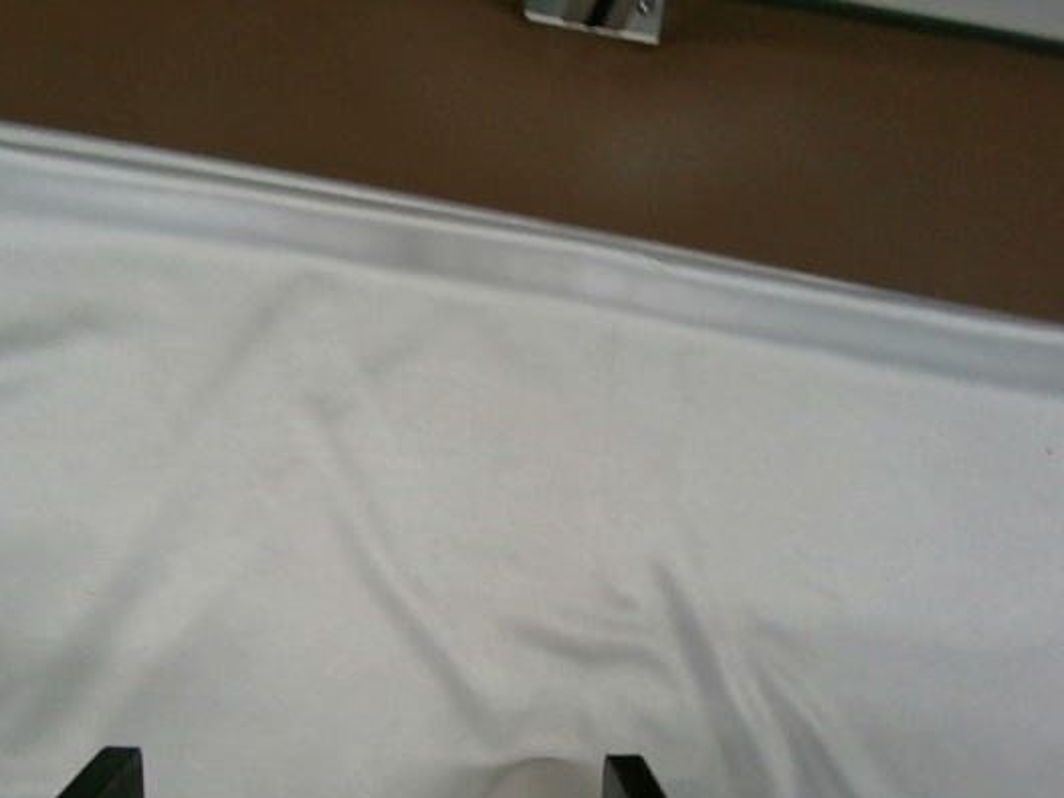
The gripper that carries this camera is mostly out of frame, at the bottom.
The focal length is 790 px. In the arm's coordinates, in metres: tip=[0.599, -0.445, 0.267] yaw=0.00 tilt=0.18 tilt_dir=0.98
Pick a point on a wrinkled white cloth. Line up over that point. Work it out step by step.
Wrinkled white cloth: at (334, 495)
Going straight down, the gripper lands at: (359, 636)
Offset right in the picture ≈ -0.013 m
Offset up in the picture ≈ 0.077 m
Picture right, in the arm's axes = (cos(yaw), sin(yaw)) = (cos(0.00), sin(0.00)) = (1.000, 0.000)
Picture up, in the arm's axes = (-sin(yaw), cos(yaw)) = (0.000, 1.000)
Move = offset right · picture right + offset up · picture up = -0.013 · (1.000, 0.000) + 0.077 · (0.000, 1.000) = (-0.013, 0.077) m
Goal = tip + move = (0.599, -0.445) + (-0.013, 0.077) = (0.586, -0.368) m
Length of the move = √((-0.013)² + 0.077²) = 0.078 m
Lined up before the move (within 0.02 m)? 0.078 ≥ 0.02, so no
